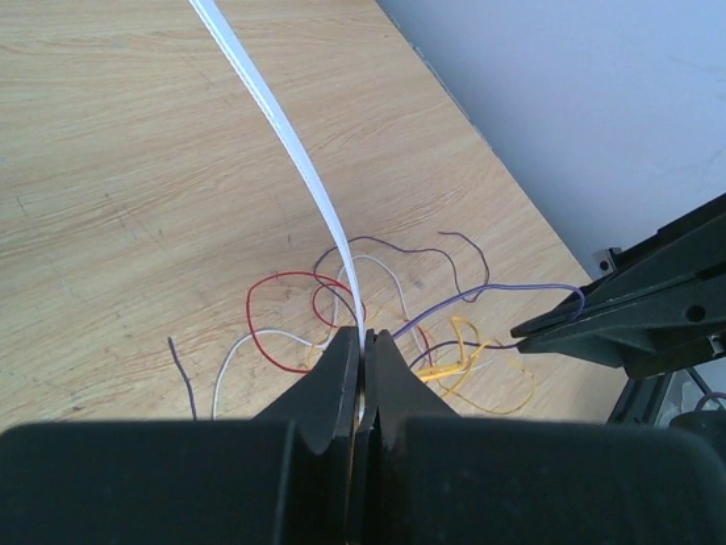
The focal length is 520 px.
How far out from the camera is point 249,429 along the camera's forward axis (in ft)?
0.112

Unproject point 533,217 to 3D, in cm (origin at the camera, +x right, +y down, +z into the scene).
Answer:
(24.6, -7.9, 74.6)

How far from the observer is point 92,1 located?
49.2cm

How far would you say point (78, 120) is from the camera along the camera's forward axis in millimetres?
427

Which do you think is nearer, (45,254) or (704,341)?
(704,341)

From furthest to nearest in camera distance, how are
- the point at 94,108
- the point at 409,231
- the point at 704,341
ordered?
the point at 409,231 > the point at 94,108 > the point at 704,341

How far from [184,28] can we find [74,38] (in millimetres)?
118

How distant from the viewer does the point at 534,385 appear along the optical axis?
1.902 ft

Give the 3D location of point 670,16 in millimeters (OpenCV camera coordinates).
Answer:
(377, -314, 633)

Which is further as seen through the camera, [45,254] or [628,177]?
[628,177]

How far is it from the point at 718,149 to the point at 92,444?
79.8 cm

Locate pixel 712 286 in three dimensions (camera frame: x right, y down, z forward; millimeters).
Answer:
(165, 6, 241)

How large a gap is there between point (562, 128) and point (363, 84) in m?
0.312

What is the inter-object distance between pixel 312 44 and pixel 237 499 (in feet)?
2.269

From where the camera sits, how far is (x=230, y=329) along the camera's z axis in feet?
1.359

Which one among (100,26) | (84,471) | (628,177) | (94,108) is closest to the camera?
(84,471)

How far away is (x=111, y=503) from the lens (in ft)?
0.102

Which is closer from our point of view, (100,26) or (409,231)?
(100,26)

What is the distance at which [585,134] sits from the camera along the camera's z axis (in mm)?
750

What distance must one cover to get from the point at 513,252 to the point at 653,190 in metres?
0.232

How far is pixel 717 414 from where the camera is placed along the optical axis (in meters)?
0.489

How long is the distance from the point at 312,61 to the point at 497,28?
312 mm

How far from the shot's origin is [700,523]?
1.18 inches
